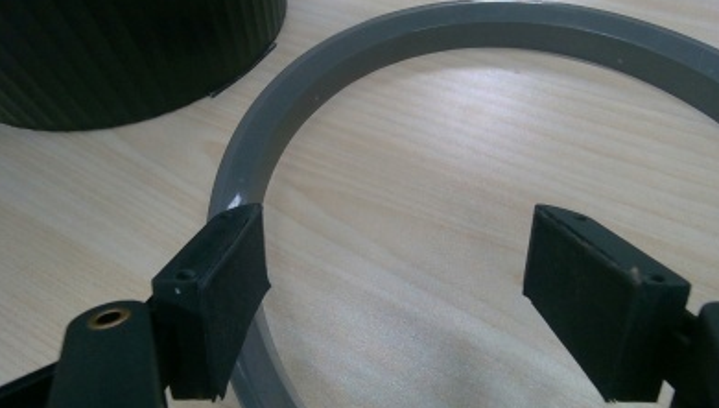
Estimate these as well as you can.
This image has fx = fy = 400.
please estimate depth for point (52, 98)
I'd say 0.176 m.

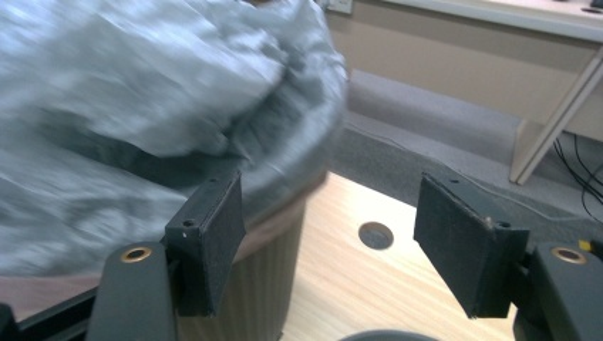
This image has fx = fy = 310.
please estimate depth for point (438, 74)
I'd say 1.446 m.

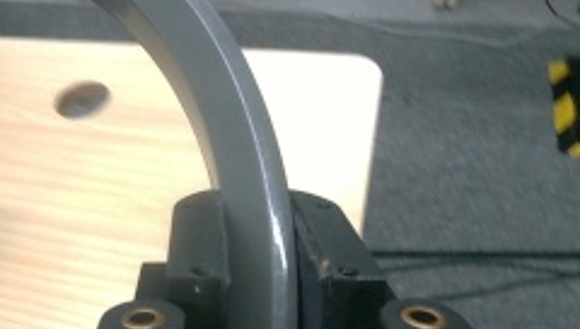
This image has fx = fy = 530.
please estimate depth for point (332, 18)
I'd say 1.669 m.

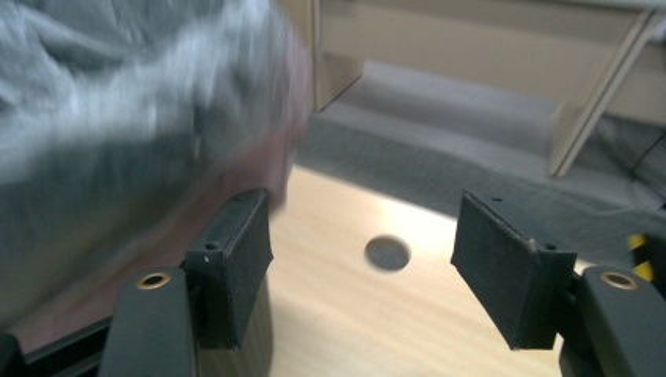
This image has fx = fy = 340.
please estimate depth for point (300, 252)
I'd say 0.379 m.

